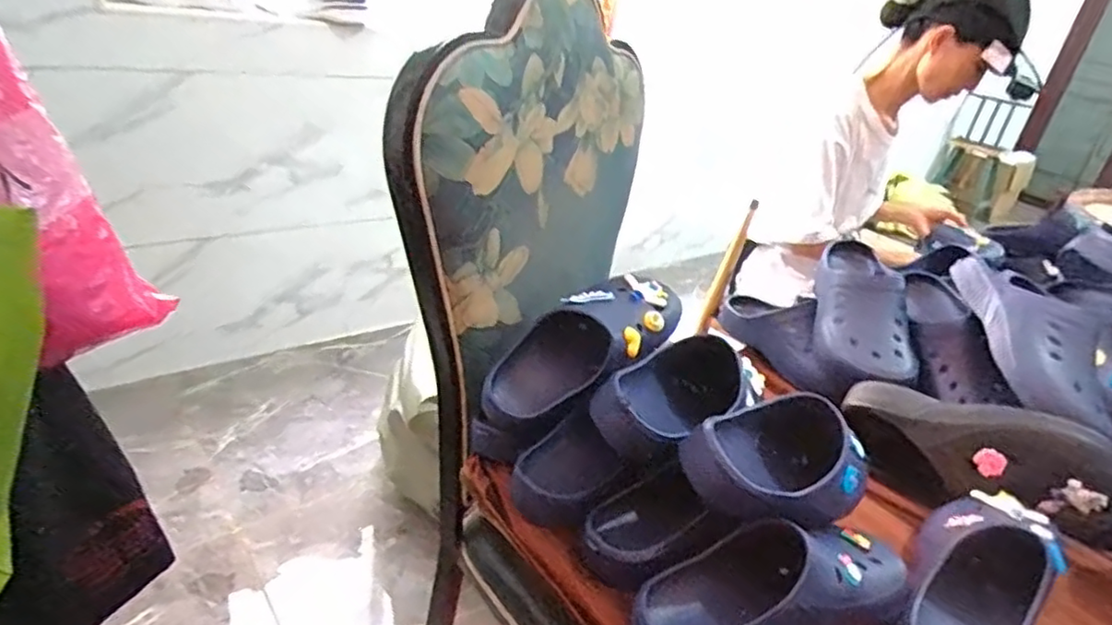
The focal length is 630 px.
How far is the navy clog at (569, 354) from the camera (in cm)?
70.2
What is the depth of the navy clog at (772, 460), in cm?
58.7
